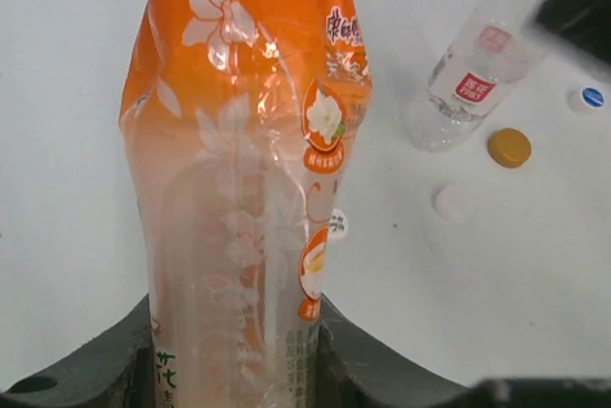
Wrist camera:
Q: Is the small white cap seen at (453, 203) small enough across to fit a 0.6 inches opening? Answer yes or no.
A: no
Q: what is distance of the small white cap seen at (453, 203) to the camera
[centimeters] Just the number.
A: 46.6
